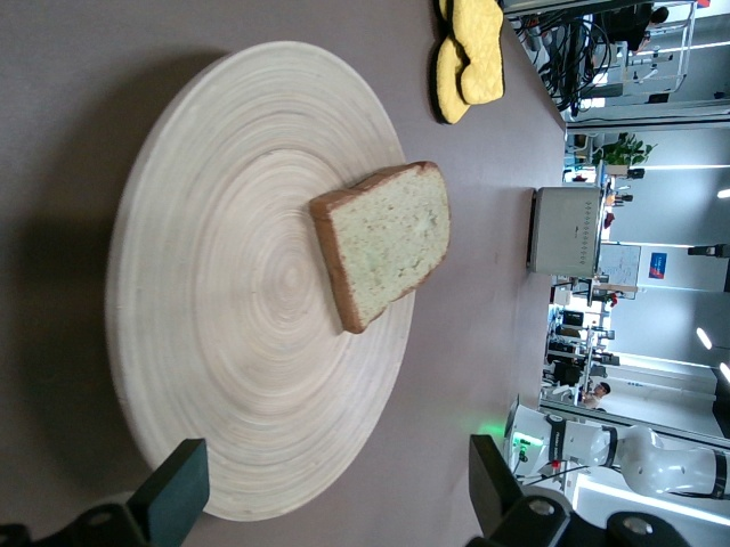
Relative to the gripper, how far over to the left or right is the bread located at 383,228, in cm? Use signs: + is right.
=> 2.2
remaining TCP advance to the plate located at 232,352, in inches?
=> 4.1
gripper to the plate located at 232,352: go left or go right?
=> left
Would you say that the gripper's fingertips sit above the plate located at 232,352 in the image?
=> no
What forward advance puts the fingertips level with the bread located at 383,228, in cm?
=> 20.4
